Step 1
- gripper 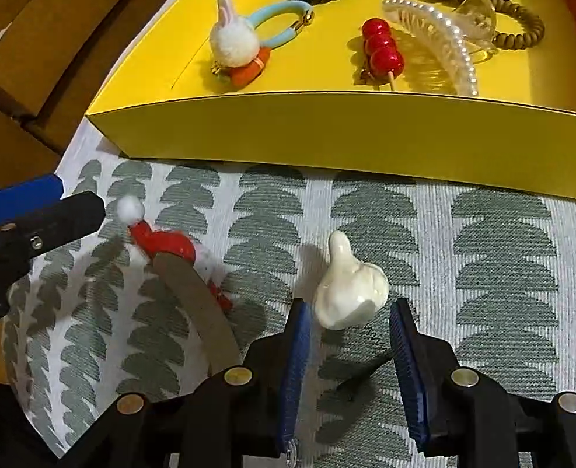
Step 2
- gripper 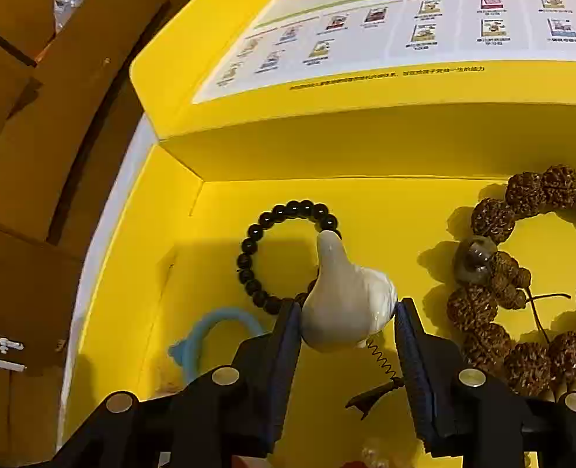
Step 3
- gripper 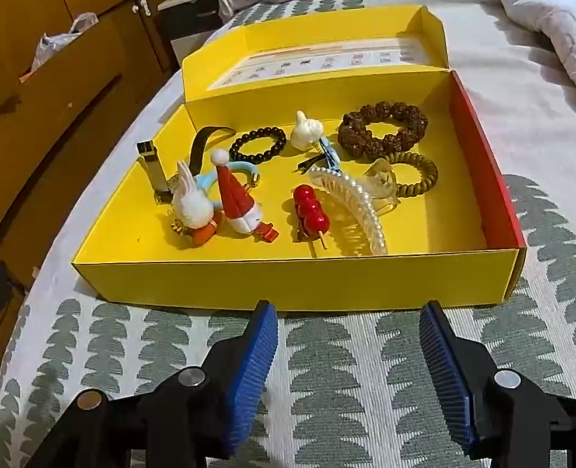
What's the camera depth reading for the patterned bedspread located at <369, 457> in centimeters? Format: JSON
{"value_cm": 18.0}
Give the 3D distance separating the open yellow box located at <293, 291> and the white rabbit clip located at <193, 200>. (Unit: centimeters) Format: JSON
{"value_cm": 11.7}
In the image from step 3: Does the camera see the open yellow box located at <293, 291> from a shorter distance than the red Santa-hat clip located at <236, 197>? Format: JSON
{"value": true}
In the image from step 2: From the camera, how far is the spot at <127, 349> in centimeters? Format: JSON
{"value_cm": 22.9}
